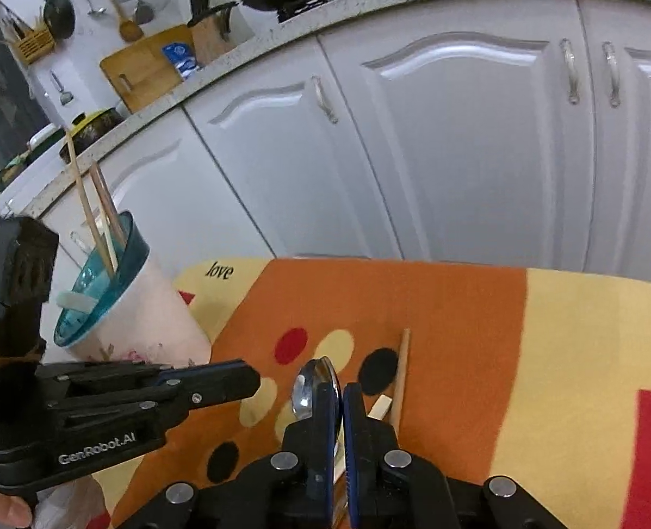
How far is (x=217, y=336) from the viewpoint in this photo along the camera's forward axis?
1.029ft

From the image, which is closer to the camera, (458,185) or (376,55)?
(376,55)

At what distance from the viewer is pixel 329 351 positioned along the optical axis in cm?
24.4

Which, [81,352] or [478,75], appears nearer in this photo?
[81,352]

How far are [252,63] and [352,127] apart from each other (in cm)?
26.0

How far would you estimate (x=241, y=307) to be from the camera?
1.094 ft

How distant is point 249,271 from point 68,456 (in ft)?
1.016

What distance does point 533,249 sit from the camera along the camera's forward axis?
61.8 centimetres

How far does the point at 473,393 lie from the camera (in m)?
0.174

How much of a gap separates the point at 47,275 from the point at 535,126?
0.635 m

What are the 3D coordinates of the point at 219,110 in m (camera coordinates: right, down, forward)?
(-0.261, -0.392, 0.749)

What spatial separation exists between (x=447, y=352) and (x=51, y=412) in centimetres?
21.9

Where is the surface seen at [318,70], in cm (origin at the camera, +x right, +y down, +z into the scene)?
(-1.4, -37.6, 57.0)

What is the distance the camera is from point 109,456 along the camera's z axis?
0.284 ft

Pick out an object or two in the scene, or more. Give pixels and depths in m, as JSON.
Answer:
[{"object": "mat", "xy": [572, 358], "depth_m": 0.159}, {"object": "wooden chopstick", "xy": [401, 379], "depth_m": 0.198}]

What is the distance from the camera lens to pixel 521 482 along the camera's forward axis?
122mm

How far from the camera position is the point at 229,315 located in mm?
333

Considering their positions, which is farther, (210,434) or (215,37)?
(215,37)
